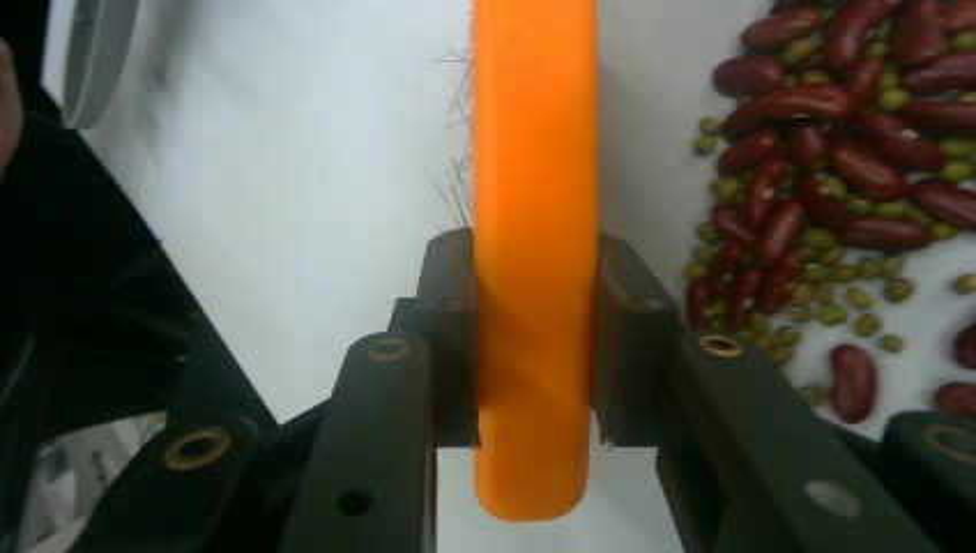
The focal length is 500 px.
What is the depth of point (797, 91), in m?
0.108
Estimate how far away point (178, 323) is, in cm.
133.8
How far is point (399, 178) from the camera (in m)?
0.178
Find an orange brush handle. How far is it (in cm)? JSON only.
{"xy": [532, 33], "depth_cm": 7.2}
